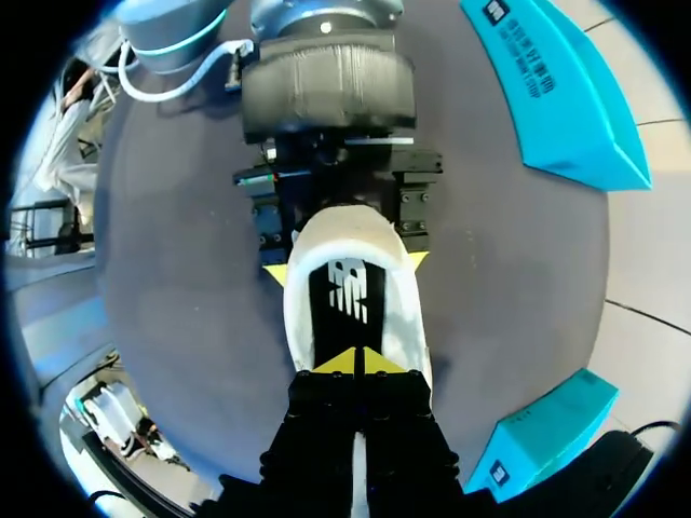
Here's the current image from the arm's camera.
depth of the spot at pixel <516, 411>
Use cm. 27.9 cm or so.
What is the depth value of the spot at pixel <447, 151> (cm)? About 20.5 cm from the camera.
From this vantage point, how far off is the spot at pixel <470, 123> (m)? Around 0.202 m.
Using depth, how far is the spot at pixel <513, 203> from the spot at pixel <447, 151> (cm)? Just about 10.3 cm.
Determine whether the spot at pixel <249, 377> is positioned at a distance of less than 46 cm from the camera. yes
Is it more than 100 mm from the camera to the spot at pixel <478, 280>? yes
